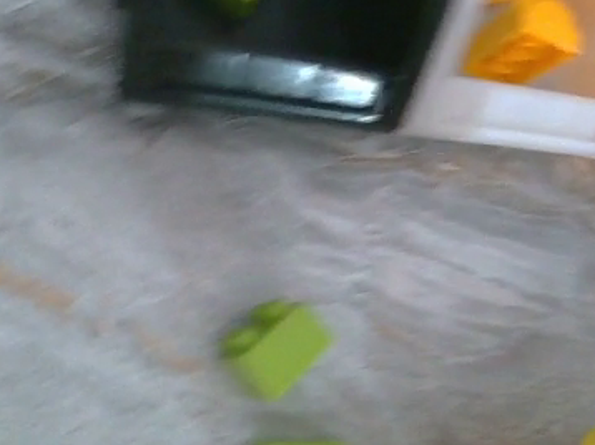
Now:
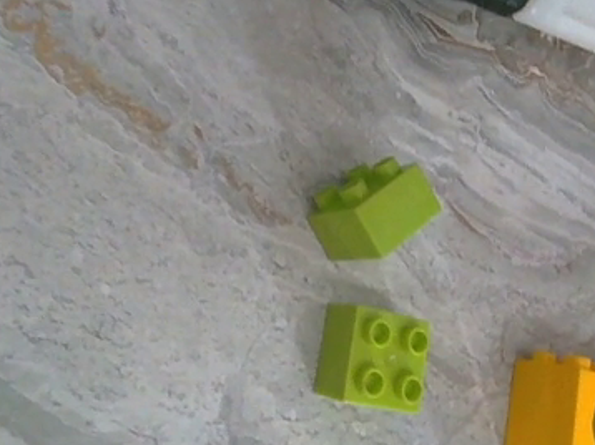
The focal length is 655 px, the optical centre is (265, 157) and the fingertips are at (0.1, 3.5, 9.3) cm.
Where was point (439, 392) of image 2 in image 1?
out of view
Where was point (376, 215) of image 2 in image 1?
[266, 357]
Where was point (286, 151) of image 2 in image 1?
[192, 301]
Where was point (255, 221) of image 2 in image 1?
[168, 373]
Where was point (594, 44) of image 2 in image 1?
[488, 139]
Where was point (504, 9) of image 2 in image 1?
[383, 129]
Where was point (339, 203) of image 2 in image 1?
[235, 349]
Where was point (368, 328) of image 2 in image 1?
out of view
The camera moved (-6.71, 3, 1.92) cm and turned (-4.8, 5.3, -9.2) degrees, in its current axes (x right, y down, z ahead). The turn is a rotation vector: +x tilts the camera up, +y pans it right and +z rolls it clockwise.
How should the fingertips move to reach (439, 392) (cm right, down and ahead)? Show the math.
Same point in image 1: out of view, so can't triangulate
Depth ≈ 25.0 cm
Right of the camera = (x - centre x) * depth / focal length = (439 - 265) * 25.0 / 655 = 6.6 cm
Down from the camera = (y - centre y) * depth / focal length = (392 - 157) * 25.0 / 655 = 9.0 cm
From the fingertips = (right, down, depth) - fingertips = (6.6, 9.0, 25.0) - (0.1, 3.5, 9.3) = (6.5, 5.5, 15.7) cm
Between the fingers? no
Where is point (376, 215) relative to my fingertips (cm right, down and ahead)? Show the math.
Same point in image 1: (266, 357)
Lens distortion: small
With the camera's turn undone = (266, 357) rotated by (4.8, -5.3, 9.2) degrees = (179, 292)
Parallax in x = 179 - 376 = -197 px
Pixels from centre = 179 - 265 = -86 px
Depth = (focal length * move right - pixels from centre * move ahead) / parallax = (655 * (-6.71) - (-86) * 1.92) / (-197) = (-4395.05 - (-165.12)) / (-197) = -4229.93 / (-197) = 21.5 cm
Right of the camera = (x - centre x) * depth / focal length = (376 - 265) * 21.5 / 655 = 3.6 cm
Down from the camera = (y - centre y) * depth / focal length = (215 - 157) * 21.5 / 655 = 1.9 cm
From the fingertips = (right, down, depth) - fingertips = (3.6, 1.9, 21.5) - (0.1, 3.5, 9.3) = (3.5, -1.6, 12.2) cm
Between the fingers? no
